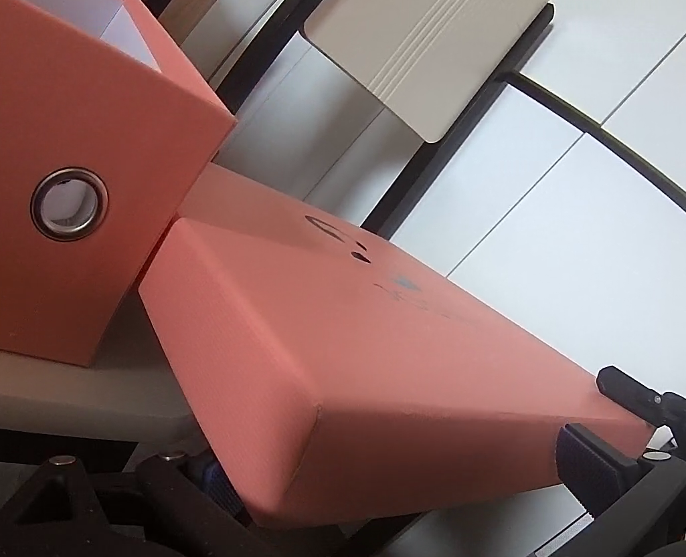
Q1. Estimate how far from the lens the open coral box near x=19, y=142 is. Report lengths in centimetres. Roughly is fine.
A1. 12

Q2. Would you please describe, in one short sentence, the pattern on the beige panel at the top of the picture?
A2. It has a few parallel straight lines running across it.

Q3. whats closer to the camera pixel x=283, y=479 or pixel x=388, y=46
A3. pixel x=283, y=479

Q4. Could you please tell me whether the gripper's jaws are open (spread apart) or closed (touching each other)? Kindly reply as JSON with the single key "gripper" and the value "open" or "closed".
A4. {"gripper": "open"}

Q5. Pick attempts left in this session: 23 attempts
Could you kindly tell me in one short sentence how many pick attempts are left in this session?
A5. There are 23 attempts left in this session.

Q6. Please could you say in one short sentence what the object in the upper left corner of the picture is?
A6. It is an open coral box with a metal-ringed hole in its side.

